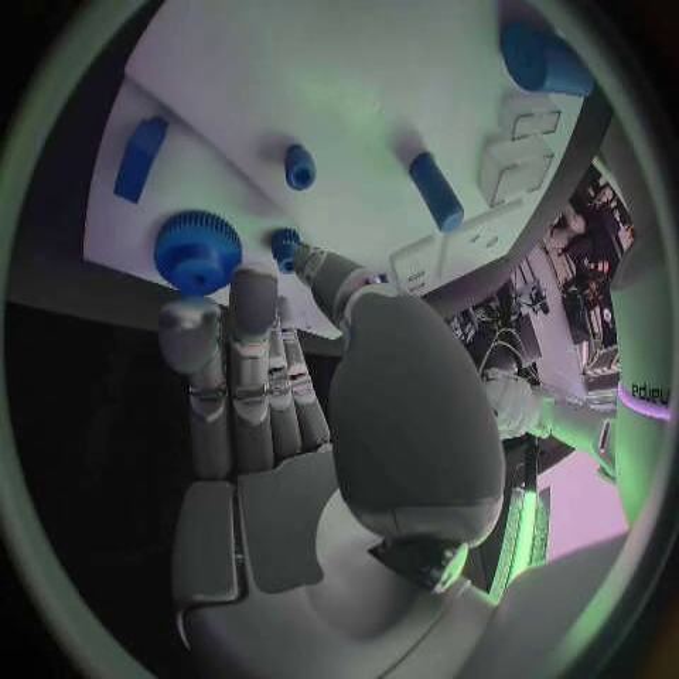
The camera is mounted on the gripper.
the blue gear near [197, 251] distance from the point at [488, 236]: 29 cm
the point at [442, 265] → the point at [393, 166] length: 17 cm
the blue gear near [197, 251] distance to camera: 9 cm
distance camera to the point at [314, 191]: 9 cm
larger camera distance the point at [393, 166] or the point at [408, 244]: the point at [408, 244]
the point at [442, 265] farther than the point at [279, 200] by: 13 cm
